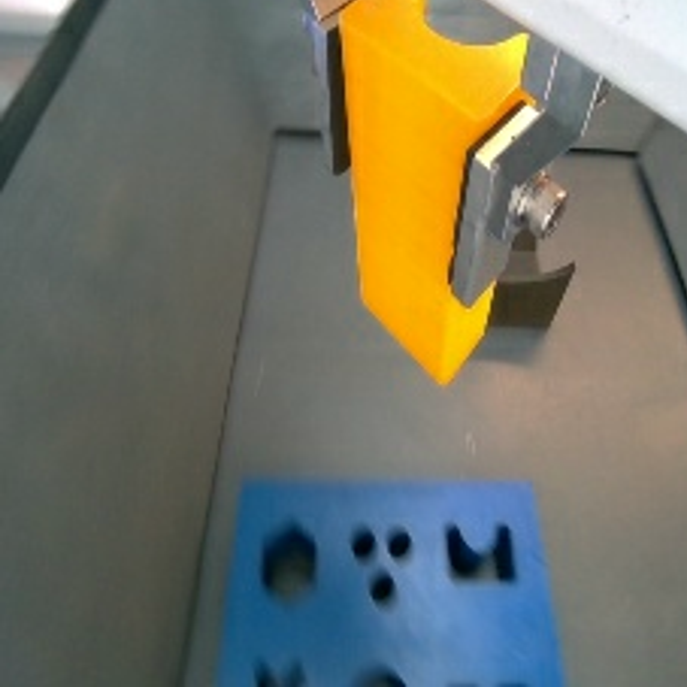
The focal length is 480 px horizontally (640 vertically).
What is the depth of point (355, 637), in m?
0.320
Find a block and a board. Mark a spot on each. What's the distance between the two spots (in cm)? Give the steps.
Block: pixel (540, 295), depth ≈ 47.4 cm
Board: pixel (334, 594), depth ≈ 33.1 cm
Difference across the image ≈ 25.0 cm
Depth difference = 47.4 - 33.1 = 14.3 cm
Total distance = sqrt(difference across the image^2 + depth difference^2) = sqrt(25.0^2 + 14.3^2) = 28.8 cm
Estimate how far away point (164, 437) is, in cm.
38.2
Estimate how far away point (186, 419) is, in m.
0.402
